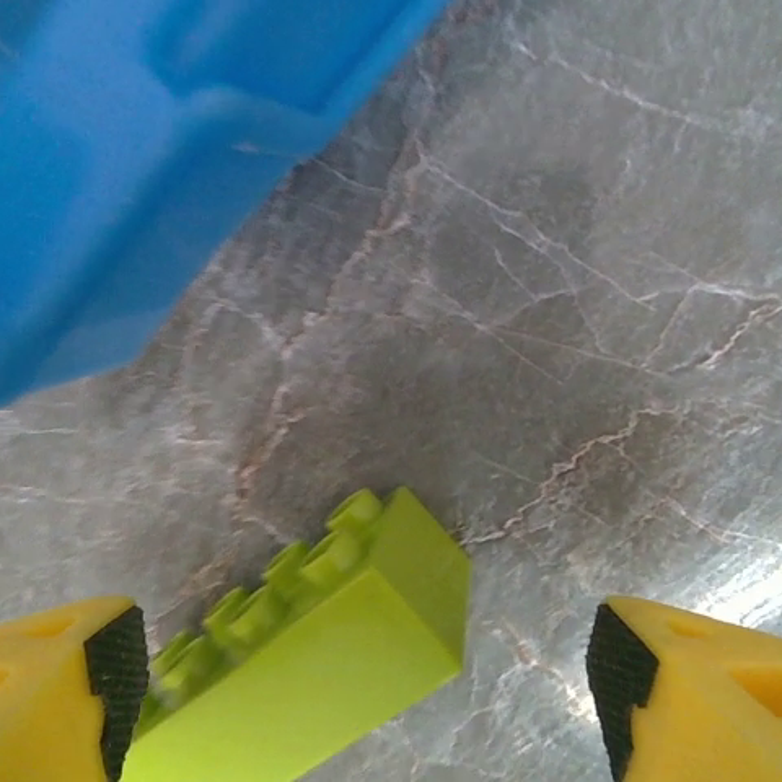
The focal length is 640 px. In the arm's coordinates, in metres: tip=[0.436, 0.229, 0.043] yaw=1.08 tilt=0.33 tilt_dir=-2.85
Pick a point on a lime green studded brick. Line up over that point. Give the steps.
Lime green studded brick: pixel (302, 663)
Spot straight below the gripper: (367, 625)
Gap right in the image ~ -0.008 m
Gap up in the image ~ -0.003 m
Image right, in the arm's axes = (cos(yaw), sin(yaw)) = (cos(1.08), sin(1.08)) = (0.471, 0.882)
Image up, in the arm's axes = (-sin(yaw), cos(yaw)) = (-0.882, 0.471)
Move = gap right * image right + gap up * image up = -0.008 * (0.471, 0.882) + (-0.003) * (-0.882, 0.471) = (-0.001, -0.008) m
New position = tip + move = (0.436, 0.229) + (-0.001, -0.008) = (0.435, 0.221) m
Distance to move = sqrt((-0.001)**2 + (-0.008)**2) = 0.008 m
Lined up already (within 0.02 m)? 0.008 < 0.02, so yes
